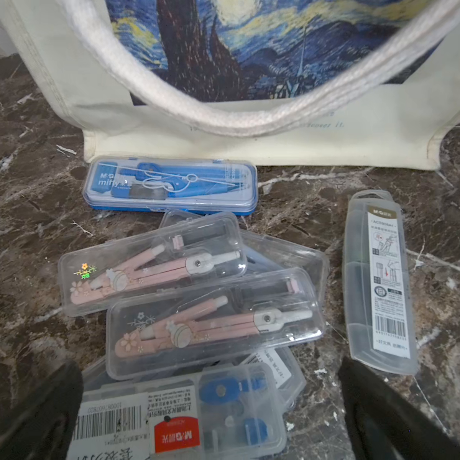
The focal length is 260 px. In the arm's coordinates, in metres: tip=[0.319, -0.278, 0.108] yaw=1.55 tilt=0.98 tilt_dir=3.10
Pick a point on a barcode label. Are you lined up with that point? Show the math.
Barcode label: pixel (385, 324)
Spot straight below the gripper: (208, 378)
Offset right in the picture ~ 0.123 m
Offset up in the picture ~ 0.031 m
Picture right, in the arm's axes = (cos(yaw), sin(yaw)) = (cos(1.55), sin(1.55)) = (0.021, 1.000)
Picture up, in the arm's axes = (-sin(yaw), cos(yaw)) = (-1.000, 0.021)
Move = offset right * picture right + offset up * picture up = 0.123 * (0.021, 1.000) + 0.031 * (-1.000, 0.021) = (-0.028, 0.124) m
New position = tip + move = (0.319, -0.278) + (-0.028, 0.124) = (0.291, -0.154) m
Length of the move = sqrt((-0.028)**2 + 0.124**2) = 0.127 m
Lined up (within 0.02 m)? 0.127 >= 0.02, so no
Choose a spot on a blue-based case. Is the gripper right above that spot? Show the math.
Blue-based case: pixel (127, 183)
Spot straight below the gripper: (208, 378)
Offset right in the picture ~ -0.073 m
Offset up in the picture ~ 0.147 m
Picture right, in the arm's axes = (cos(yaw), sin(yaw)) = (cos(1.55), sin(1.55)) = (0.021, 1.000)
Picture up, in the arm's axes = (-sin(yaw), cos(yaw)) = (-1.000, 0.021)
Move = offset right * picture right + offset up * picture up = -0.073 * (0.021, 1.000) + 0.147 * (-1.000, 0.021) = (-0.149, -0.070) m
New position = tip + move = (0.319, -0.278) + (-0.149, -0.070) = (0.170, -0.348) m
Length of the move = sqrt((-0.149)**2 + (-0.070)**2) = 0.165 m
Lined up (within 0.02 m)? 0.165 >= 0.02, so no
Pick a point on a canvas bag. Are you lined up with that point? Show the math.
Canvas bag: pixel (240, 50)
Spot straight below the gripper: (208, 378)
Offset right in the picture ~ 0.021 m
Offset up in the picture ~ 0.183 m
Picture right, in the arm's axes = (cos(yaw), sin(yaw)) = (cos(1.55), sin(1.55)) = (0.021, 1.000)
Picture up, in the arm's axes = (-sin(yaw), cos(yaw)) = (-1.000, 0.021)
Move = offset right * picture right + offset up * picture up = 0.021 * (0.021, 1.000) + 0.183 * (-1.000, 0.021) = (-0.183, 0.025) m
New position = tip + move = (0.319, -0.278) + (-0.183, 0.025) = (0.136, -0.253) m
Length of the move = sqrt((-0.183)**2 + 0.025**2) = 0.185 m
Lined up (within 0.02 m)? 0.185 >= 0.02, so no
